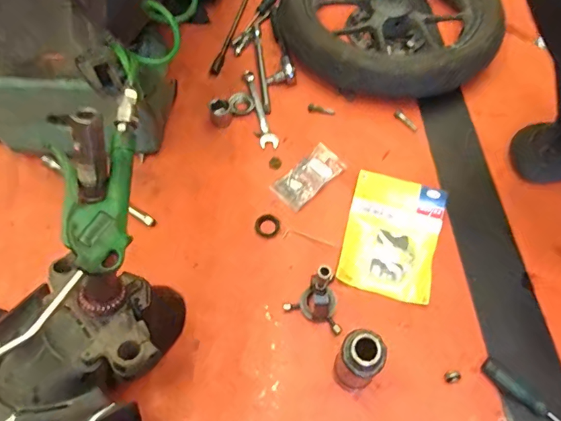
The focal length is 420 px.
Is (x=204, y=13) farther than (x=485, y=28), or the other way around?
(x=204, y=13)

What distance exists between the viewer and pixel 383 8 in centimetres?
86.3

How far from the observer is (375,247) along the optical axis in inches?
26.51

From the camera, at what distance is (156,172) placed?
0.781 meters

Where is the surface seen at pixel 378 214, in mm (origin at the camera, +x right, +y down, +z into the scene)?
(166, 6, 698)

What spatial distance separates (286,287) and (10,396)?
0.359 meters

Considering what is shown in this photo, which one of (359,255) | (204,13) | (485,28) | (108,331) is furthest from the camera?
(204,13)

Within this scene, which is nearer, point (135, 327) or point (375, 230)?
point (135, 327)

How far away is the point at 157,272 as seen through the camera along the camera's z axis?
0.680 metres

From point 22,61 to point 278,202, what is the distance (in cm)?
45.1

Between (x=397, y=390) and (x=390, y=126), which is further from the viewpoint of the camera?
(x=390, y=126)

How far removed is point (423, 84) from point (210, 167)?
440 mm

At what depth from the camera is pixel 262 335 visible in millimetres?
643

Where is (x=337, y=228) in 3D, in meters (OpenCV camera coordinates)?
(0.095, 0.028, 0.694)

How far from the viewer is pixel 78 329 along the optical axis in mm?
532

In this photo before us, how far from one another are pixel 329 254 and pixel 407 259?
0.410 ft

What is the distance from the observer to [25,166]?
2.955 ft

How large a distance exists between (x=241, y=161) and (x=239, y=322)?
0.951 ft

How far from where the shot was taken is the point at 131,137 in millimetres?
416

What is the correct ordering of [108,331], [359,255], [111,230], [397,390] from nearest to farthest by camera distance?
[111,230] → [108,331] → [397,390] → [359,255]

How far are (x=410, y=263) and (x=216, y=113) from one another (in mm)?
450

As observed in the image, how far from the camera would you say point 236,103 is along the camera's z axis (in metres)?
0.833

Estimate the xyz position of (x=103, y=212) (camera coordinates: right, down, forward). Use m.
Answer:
(-0.155, 0.001, 0.379)
